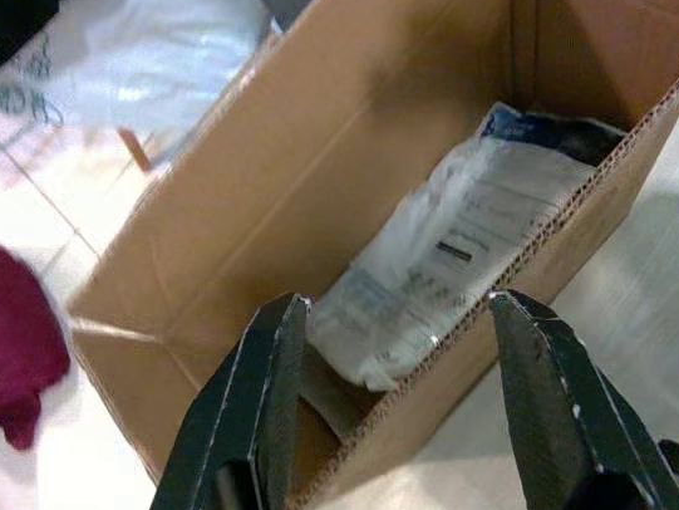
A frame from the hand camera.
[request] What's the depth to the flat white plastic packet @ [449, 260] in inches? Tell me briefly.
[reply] About 19.9 inches.
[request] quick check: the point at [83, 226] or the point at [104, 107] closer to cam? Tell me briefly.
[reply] The point at [104, 107], by the look of it.
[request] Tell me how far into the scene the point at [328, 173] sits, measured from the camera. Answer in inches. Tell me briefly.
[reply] Around 17.0 inches.
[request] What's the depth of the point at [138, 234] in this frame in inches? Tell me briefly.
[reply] Depth: 13.5 inches.
